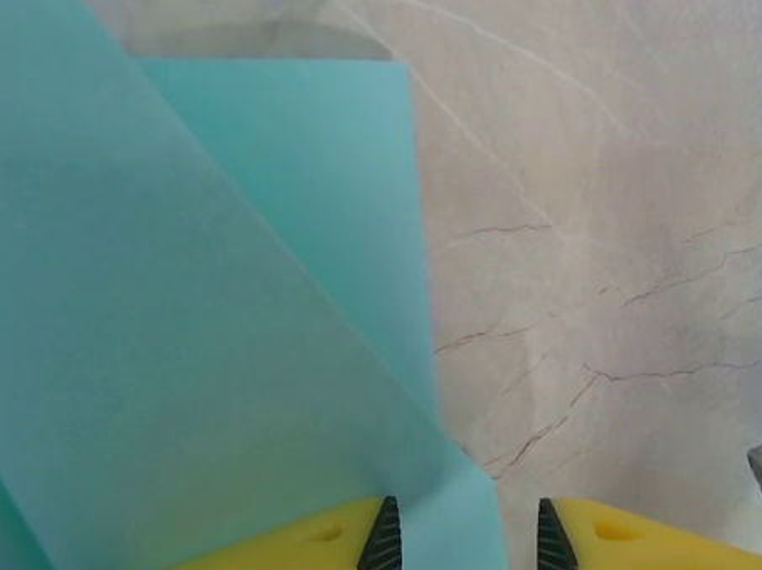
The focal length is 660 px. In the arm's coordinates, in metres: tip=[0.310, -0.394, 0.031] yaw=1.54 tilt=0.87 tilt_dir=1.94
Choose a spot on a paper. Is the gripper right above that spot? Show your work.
Paper: pixel (185, 380)
Going straight down, the gripper lands at: (408, 503)
Offset right in the picture ≈ -0.033 m
Offset up in the picture ≈ 0.026 m
Picture right, in the arm's axes = (cos(yaw), sin(yaw)) = (cos(1.54), sin(1.54)) = (0.031, 1.000)
Picture up, in the arm's axes = (-sin(yaw), cos(yaw)) = (-1.000, 0.031)
Move = offset right * picture right + offset up * picture up = -0.033 * (0.031, 1.000) + 0.026 * (-1.000, 0.031) = (-0.027, -0.032) m
New position = tip + move = (0.310, -0.394) + (-0.027, -0.032) = (0.283, -0.426) m
Length of the move = sqrt((-0.027)^2 + (-0.032)^2) = 0.042 m
Lined up (within 0.02 m)? 0.042 >= 0.02, so no
